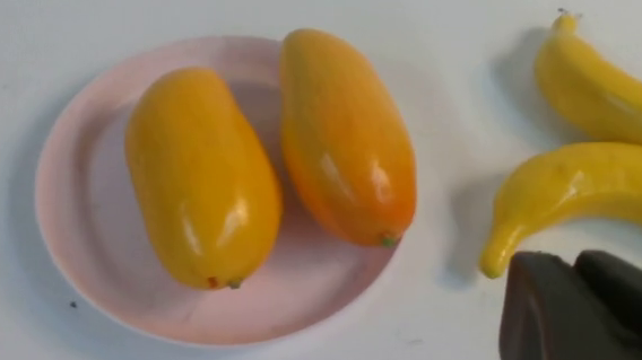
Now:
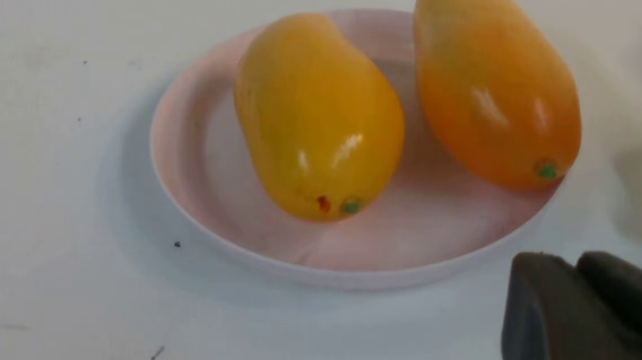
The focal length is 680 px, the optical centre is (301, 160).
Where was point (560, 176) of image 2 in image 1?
[399, 236]
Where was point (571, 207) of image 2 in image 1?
[411, 246]
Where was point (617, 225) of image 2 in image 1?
[446, 263]
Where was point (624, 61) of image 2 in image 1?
[467, 84]
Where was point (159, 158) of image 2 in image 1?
[46, 222]
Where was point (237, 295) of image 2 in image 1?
[130, 354]
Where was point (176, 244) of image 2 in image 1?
[71, 304]
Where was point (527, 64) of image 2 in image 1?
[372, 150]
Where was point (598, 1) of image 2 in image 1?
[451, 10]
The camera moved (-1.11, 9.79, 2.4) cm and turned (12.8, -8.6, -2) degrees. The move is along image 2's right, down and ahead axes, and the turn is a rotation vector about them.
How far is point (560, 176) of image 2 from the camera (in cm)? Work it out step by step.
In image 1: (399, 236)
Lens distortion: small
With the camera's turn undone = (399, 236) rotated by (-12.8, 8.6, 2) degrees = (509, 408)
Shift in y = 408 - 176 = 232 px
Pixels from centre = 408 - 160 = 248 px
Depth = (focal length * move down - pixels from centre * move ahead) / shift = (680 * 9.79 - 248 * 2.4) / 232 = (6657.2 - 595.2) / 232 = 6062 / 232 = 26.1 cm
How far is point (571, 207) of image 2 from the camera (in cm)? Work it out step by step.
In image 1: (411, 246)
Lens distortion: small
With the camera's turn undone = (411, 246) rotated by (-12.8, 8.6, 2) degrees = (523, 421)
Shift in y = 421 - 207 = 214 px
Pixels from centre = 421 - 160 = 261 px
Depth = (focal length * move down - pixels from centre * move ahead) / shift = (680 * 9.79 - 261 * 2.4) / 214 = (6657.2 - 626.4) / 214 = 6030.8 / 214 = 28.2 cm
